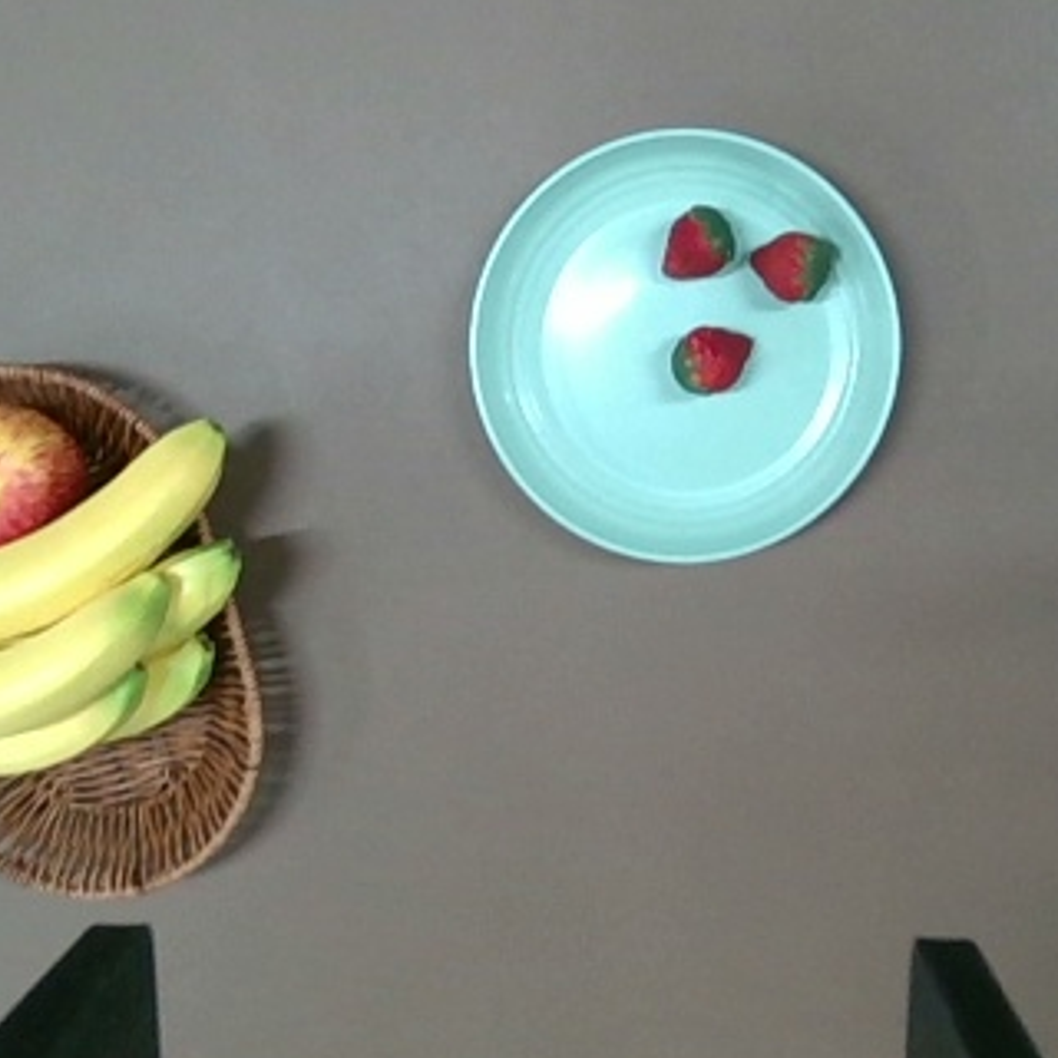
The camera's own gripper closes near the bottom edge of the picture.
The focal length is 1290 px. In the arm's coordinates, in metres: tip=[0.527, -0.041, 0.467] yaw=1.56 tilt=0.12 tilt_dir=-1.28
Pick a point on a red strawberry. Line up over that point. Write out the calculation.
Red strawberry: at (712, 355)
Going straight down, the gripper lands at: (705, 538)
Error right in the image ~ 0.005 m
Error up in the image ~ 0.087 m
Image right, in the arm's axes = (cos(yaw), sin(yaw)) = (cos(1.56), sin(1.56)) = (0.011, 1.000)
Image up, in the arm's axes = (-sin(yaw), cos(yaw)) = (-1.000, 0.011)
Move = error right * image right + error up * image up = 0.005 * (0.011, 1.000) + 0.087 * (-1.000, 0.011) = (-0.087, 0.006) m
New position = tip + move = (0.527, -0.041) + (-0.087, 0.006) = (0.440, -0.035) m
Distance to move = sqrt((-0.087)**2 + 0.006**2) = 0.087 m
Lined up to begin with (within 0.02 m)? 0.087 >= 0.02, so no
